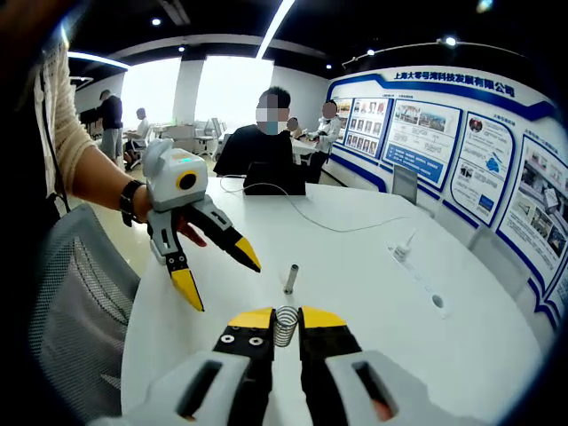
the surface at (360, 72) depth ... 267 cm
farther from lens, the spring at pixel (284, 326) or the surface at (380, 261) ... the surface at (380, 261)
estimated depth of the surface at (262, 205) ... 56 cm
